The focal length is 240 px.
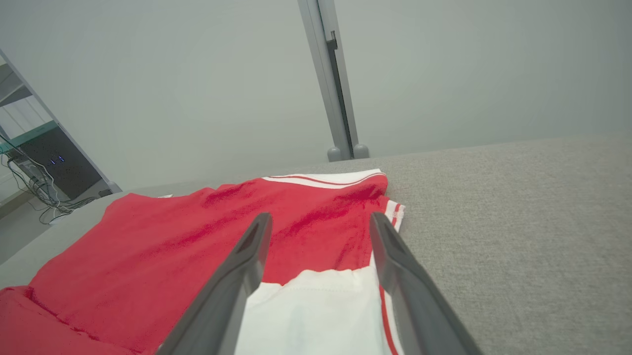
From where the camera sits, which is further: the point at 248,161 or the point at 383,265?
the point at 248,161

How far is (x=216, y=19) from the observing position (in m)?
0.551

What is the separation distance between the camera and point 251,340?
0.147 m

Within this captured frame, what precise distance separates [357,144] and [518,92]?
36.1 centimetres

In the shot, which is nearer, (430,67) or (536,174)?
(536,174)

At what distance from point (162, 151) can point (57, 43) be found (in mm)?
411

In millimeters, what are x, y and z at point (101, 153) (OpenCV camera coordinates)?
(-829, -166, 924)

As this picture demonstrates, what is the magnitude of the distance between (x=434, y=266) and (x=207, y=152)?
791 mm

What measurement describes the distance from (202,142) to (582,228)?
84.8cm

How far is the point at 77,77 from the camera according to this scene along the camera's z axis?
0.733 m

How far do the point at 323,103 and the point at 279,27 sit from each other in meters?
0.189

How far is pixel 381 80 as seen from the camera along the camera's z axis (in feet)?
1.789

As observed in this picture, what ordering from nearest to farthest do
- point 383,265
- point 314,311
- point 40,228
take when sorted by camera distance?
1. point 383,265
2. point 314,311
3. point 40,228

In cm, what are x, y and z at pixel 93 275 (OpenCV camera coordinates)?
(-23.4, 8.4, 24.9)

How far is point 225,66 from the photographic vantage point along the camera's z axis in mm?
613

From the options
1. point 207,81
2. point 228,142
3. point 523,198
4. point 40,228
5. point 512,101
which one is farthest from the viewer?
point 40,228

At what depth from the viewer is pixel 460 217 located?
0.668ft

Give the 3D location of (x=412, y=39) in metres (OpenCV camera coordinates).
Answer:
(0.198, -0.318, 0.484)

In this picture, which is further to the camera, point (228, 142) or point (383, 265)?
point (228, 142)

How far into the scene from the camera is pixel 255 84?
24.51 inches

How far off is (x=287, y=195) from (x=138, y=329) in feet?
0.562

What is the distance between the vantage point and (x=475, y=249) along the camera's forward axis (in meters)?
0.175

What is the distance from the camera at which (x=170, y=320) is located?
18.2 cm
